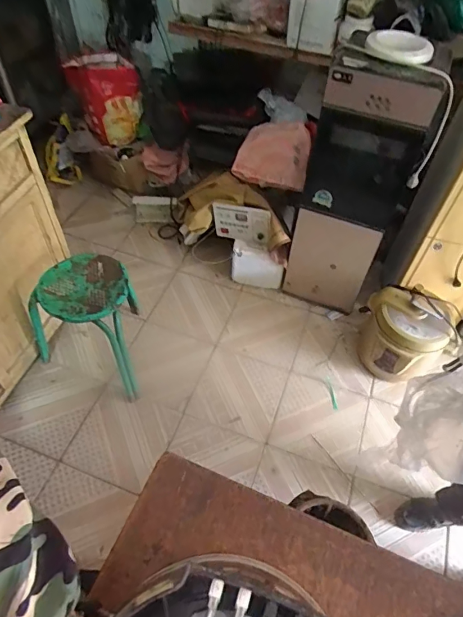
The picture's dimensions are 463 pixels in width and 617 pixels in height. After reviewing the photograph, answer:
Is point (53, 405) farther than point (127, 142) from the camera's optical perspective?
No

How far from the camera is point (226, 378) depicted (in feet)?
5.06

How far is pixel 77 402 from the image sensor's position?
1.45 metres

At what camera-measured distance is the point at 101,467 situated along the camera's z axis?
1.37 meters

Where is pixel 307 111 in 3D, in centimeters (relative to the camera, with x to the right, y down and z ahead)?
(27.5, -71.7, 160.2)

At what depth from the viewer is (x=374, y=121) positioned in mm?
1125

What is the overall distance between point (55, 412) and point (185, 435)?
1.416 feet

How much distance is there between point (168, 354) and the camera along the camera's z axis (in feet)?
5.11

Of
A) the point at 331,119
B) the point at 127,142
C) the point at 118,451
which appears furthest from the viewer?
the point at 127,142

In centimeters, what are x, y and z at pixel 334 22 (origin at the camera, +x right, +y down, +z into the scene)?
(30.3, -84.4, 129.9)

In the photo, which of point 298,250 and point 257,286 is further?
point 257,286

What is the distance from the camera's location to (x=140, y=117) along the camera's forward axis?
1594 millimetres

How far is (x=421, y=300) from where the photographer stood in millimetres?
1414

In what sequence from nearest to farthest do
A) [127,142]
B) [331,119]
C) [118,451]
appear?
[331,119]
[118,451]
[127,142]

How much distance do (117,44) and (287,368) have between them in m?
1.18

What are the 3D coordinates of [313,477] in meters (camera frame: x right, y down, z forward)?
(0.253, 0.520, 1.352)

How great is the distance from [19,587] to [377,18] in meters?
1.60

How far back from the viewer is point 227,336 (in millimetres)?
1635

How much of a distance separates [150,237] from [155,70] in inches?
23.73

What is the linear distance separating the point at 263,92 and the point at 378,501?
1406mm

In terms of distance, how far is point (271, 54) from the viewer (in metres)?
1.41

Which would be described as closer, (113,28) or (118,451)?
(113,28)

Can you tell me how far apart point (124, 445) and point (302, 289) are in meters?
0.83
